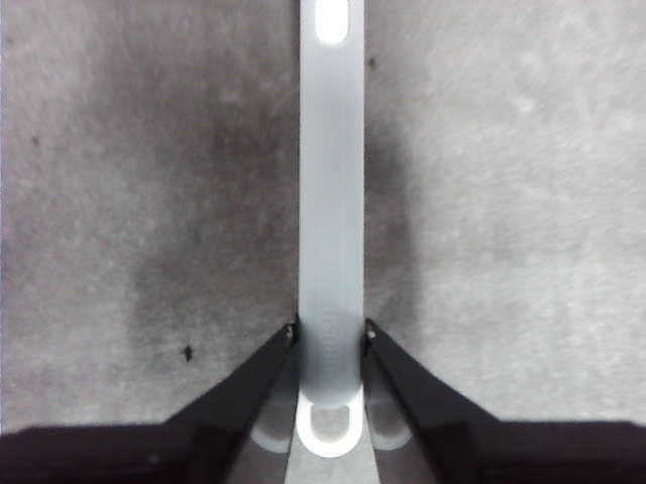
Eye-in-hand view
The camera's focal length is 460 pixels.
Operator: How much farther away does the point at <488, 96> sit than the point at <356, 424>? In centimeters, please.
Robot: 6.0 centimeters.
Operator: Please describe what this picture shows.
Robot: A long, pale grey object like a handle lies between the dark gripper fingers, above a mottled grey-brown surface.
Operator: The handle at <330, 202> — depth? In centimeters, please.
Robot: 11.6 centimeters.
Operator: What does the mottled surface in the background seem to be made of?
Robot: Concrete or stone
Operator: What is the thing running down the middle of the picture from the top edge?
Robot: It is a long, smooth, pale grey piece that looks like a handle, with a rounded lower end and a bright oval near the top.
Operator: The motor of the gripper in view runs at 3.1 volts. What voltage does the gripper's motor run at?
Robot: The gripper's motor runs at 3.1 volts.
